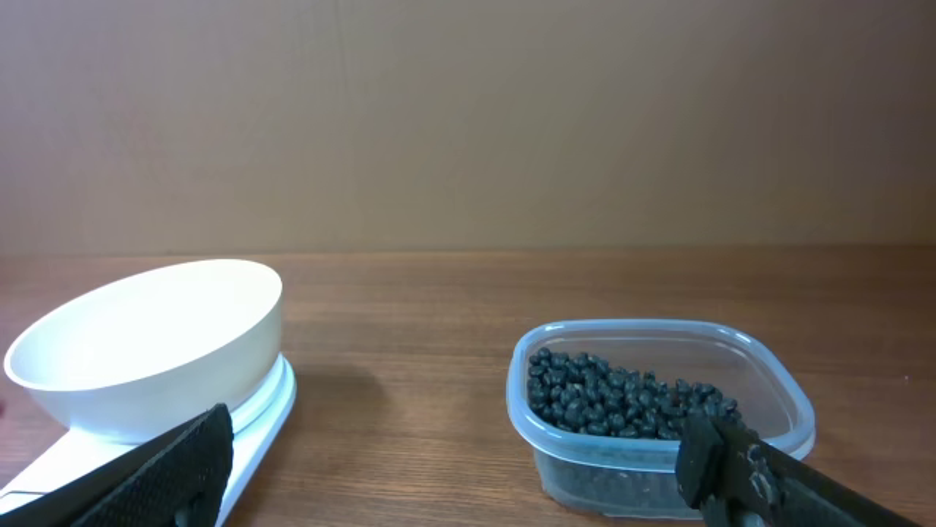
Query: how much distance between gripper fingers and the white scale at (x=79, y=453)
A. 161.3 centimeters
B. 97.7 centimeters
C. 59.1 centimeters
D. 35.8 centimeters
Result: D
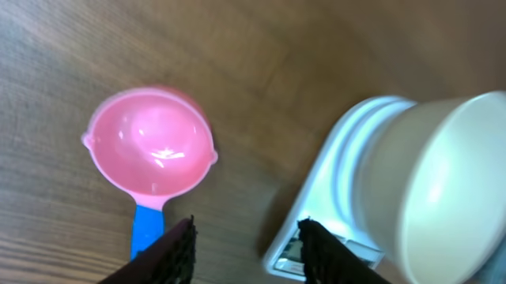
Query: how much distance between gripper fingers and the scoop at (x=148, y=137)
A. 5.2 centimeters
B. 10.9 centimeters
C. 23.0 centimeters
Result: B
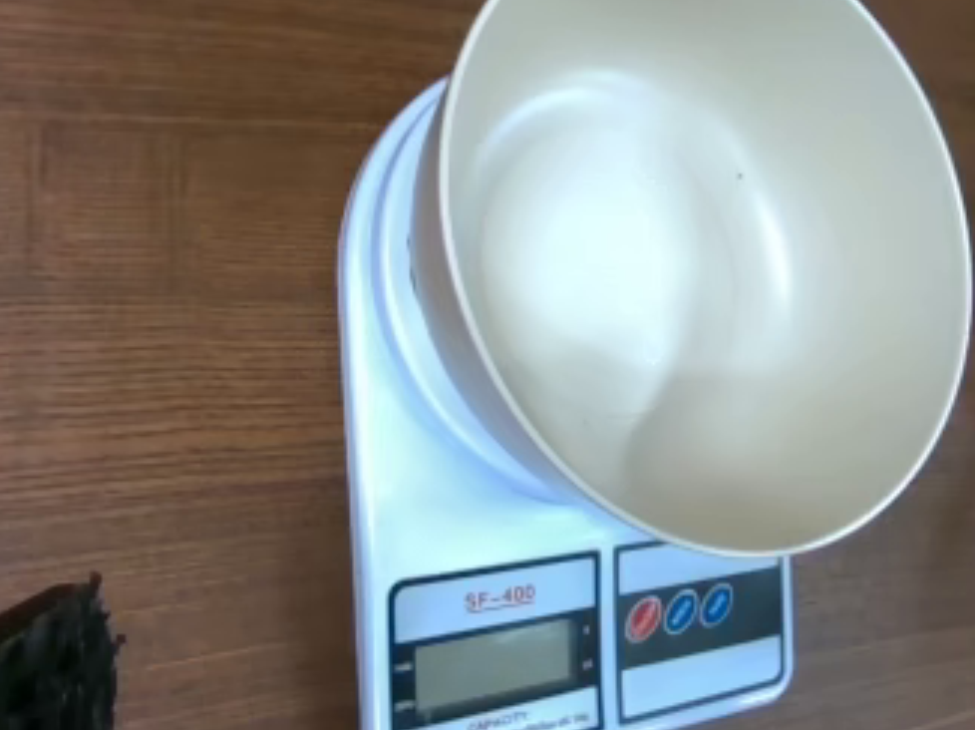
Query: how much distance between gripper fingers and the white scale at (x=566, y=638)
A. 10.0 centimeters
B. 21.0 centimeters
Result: B
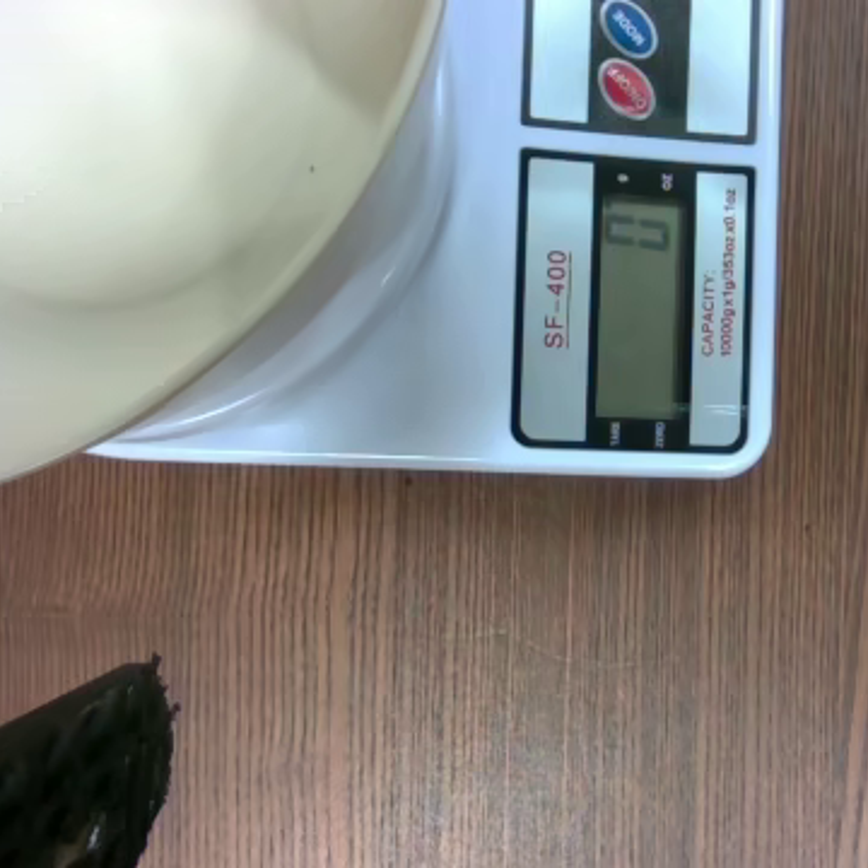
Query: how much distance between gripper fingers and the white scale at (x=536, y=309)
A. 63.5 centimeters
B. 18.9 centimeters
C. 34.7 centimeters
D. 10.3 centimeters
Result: D
